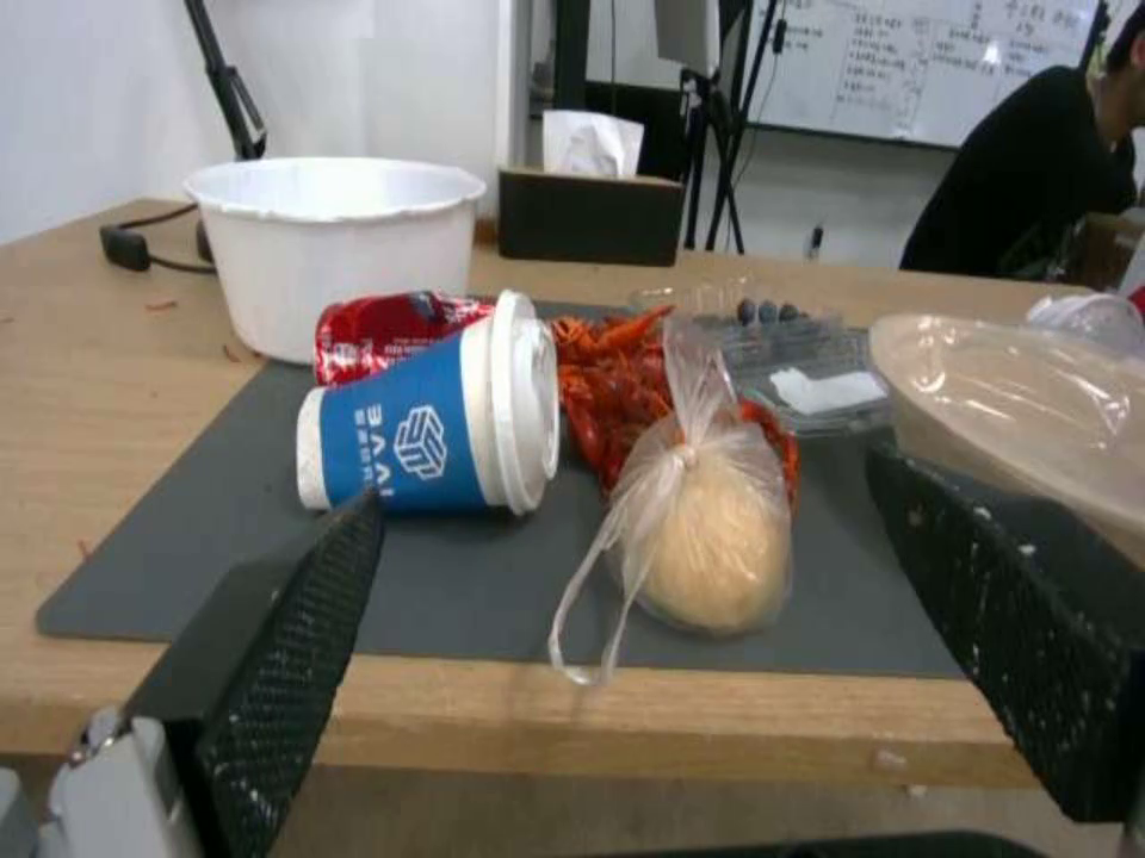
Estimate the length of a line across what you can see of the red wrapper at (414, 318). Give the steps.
Actual span ~ 9.9 cm
Opposite edges: (315, 352), (475, 299)
Span in the image = sqrt((475 - 315)**2 + (352 - 299)**2) = 169 px
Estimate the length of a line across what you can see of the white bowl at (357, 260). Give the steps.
Actual span ~ 18.1 cm
Opposite edges: (215, 260), (469, 260)
Span in the image = 469 - 215 = 254 px
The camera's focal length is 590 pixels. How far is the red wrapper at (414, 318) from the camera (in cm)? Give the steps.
Distance = focal length * actual span / span in the image = 590 * 9.9 / 169 = 34.6 cm
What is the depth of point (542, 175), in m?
0.681
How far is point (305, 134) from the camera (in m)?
0.756
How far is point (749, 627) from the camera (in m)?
0.261
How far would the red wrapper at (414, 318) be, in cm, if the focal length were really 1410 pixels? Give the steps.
Distance = focal length * actual span / span in the image = 1410 * 9.9 / 169 = 82.6 cm
